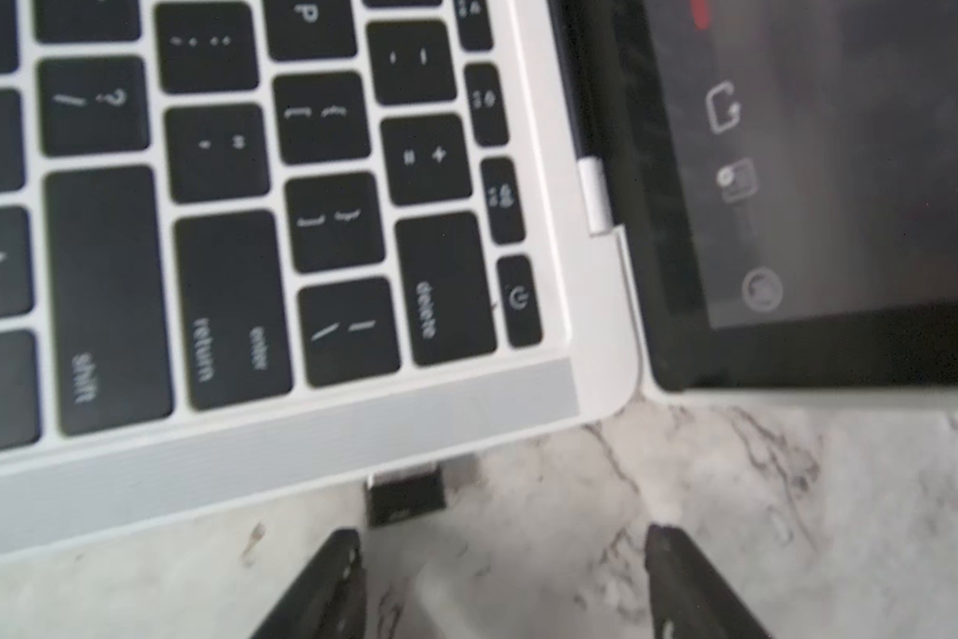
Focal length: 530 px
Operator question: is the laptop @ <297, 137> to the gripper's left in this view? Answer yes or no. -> yes
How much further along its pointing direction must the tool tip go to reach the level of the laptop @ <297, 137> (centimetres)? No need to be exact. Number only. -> 3
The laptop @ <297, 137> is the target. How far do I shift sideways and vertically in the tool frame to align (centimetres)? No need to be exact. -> 4 to the left and 6 up
